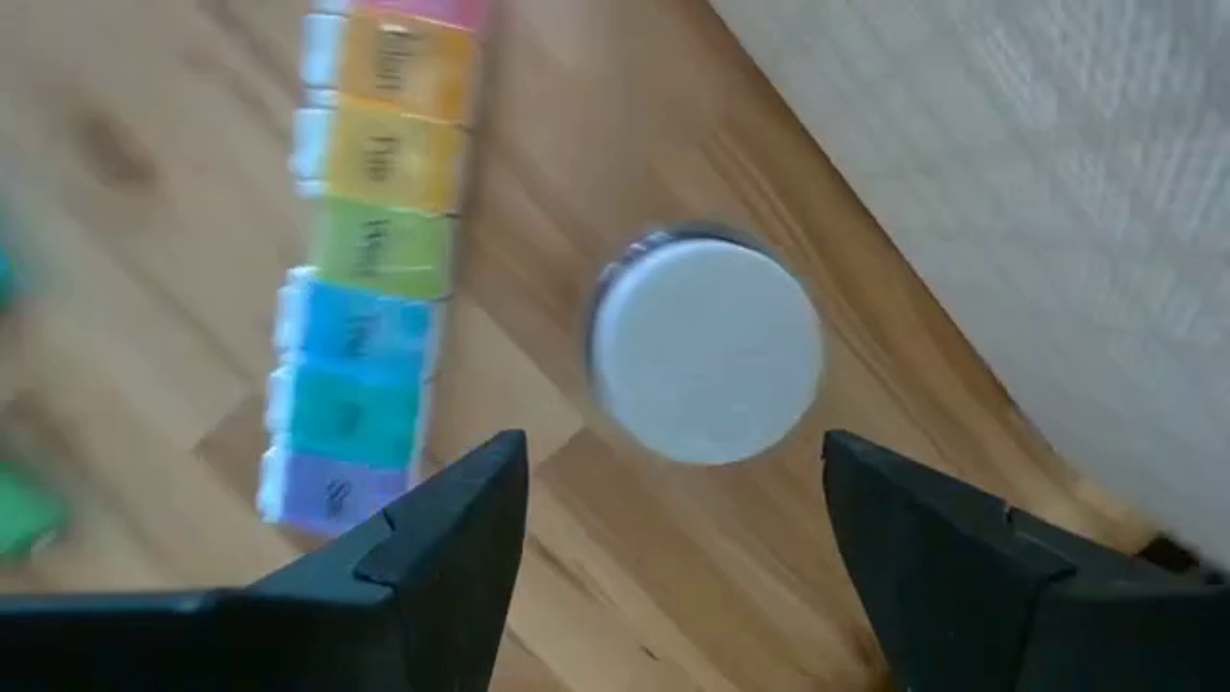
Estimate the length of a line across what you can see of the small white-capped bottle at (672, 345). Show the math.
True size ≈ 5.4 cm
Edges: (587, 345), (823, 345)
Apparent size = 823 − 587 = 236 px
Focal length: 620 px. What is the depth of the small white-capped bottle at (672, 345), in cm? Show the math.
Depth = focal length × true size ÷ apparent size = 620 × 5.4 ÷ 236 = 14.2 cm
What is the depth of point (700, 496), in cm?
26.4
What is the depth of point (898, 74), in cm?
14.6
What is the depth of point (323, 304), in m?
0.228
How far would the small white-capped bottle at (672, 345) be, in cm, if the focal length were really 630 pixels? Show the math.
Depth = focal length × true size ÷ apparent size = 630 × 5.4 ÷ 236 = 14.4 cm
